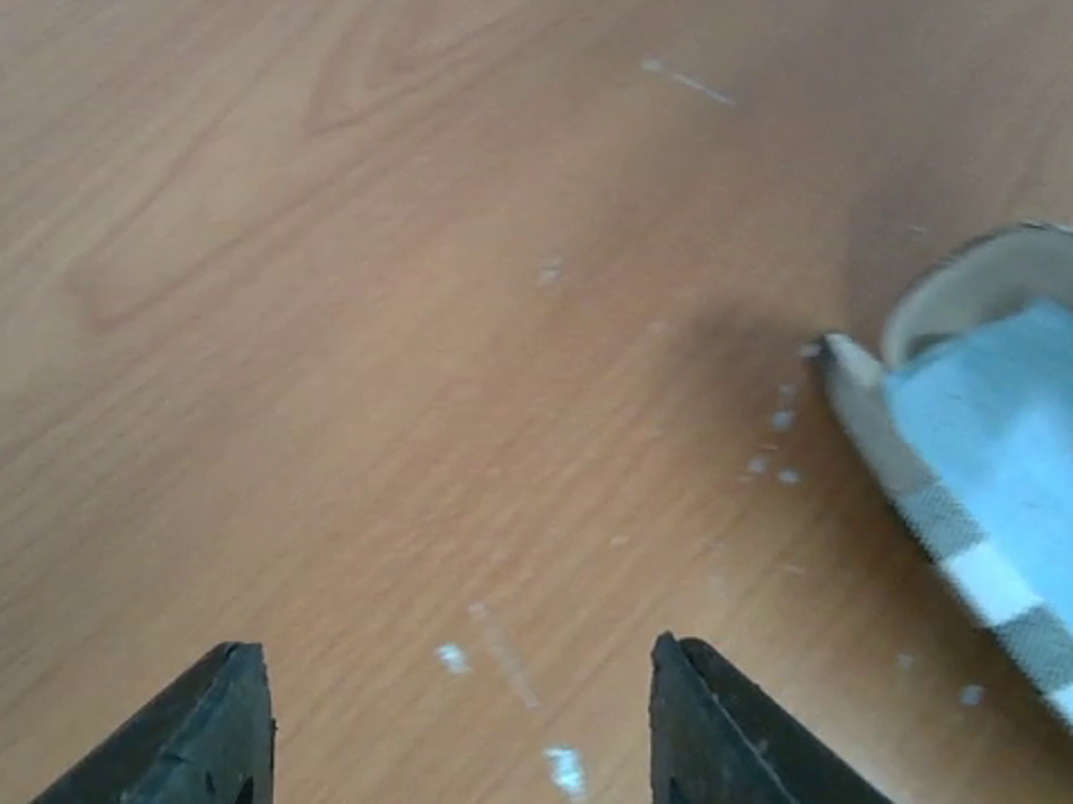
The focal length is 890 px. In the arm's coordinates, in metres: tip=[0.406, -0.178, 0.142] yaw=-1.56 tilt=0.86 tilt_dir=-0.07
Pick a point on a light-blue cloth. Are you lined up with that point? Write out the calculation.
Light-blue cloth: at (1033, 421)
Going straight down, the gripper lands at: (411, 736)
Gap right in the picture ≈ 0.169 m
Gap up in the picture ≈ 0.079 m
Picture right, in the arm's axes = (cos(yaw), sin(yaw)) = (cos(-1.56), sin(-1.56)) = (0.011, -1.000)
Picture up, in the arm's axes = (-sin(yaw), cos(yaw)) = (1.000, 0.011)
Move = gap right × picture right + gap up × picture up = 0.169 × (0.011, -1.000) + 0.079 × (1.000, 0.011) = (0.081, -0.168) m
New position = tip + move = (0.406, -0.178) + (0.081, -0.168) = (0.487, -0.346) m
Distance to move = √(0.081² + (-0.168)²) = 0.187 m
Lined up (within 0.02 m)? 0.187 ≥ 0.02, so no
